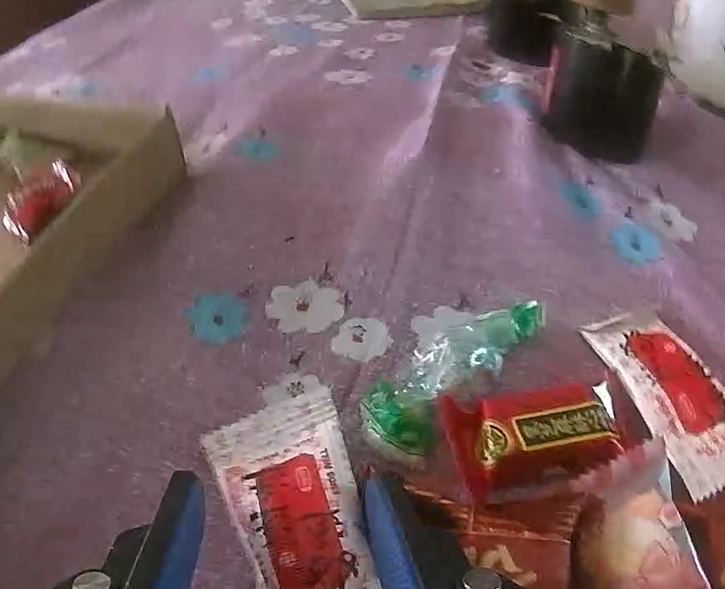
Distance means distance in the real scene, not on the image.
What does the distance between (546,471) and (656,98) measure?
0.620ft

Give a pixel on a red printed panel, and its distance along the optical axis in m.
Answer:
(310,530), 0.107 m

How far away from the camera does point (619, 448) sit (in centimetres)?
13.0

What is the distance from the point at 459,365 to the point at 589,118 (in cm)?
14.6

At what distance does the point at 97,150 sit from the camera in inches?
8.88

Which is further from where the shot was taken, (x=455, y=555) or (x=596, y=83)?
(x=596, y=83)

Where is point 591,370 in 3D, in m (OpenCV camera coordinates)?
(0.076, 0.023, 0.159)

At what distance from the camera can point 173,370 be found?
0.159 m

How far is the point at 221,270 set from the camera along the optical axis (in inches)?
7.33

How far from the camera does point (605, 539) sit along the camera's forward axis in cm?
10.9

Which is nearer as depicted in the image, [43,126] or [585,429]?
[585,429]

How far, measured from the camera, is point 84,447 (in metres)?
0.140

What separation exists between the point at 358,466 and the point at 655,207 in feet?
0.586

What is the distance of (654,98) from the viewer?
0.209 m

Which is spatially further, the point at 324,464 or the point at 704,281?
the point at 704,281

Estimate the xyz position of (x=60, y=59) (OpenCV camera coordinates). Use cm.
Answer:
(-23.5, -20.1, 33.9)

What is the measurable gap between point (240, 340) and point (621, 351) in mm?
127

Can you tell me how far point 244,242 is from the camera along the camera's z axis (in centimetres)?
19.5
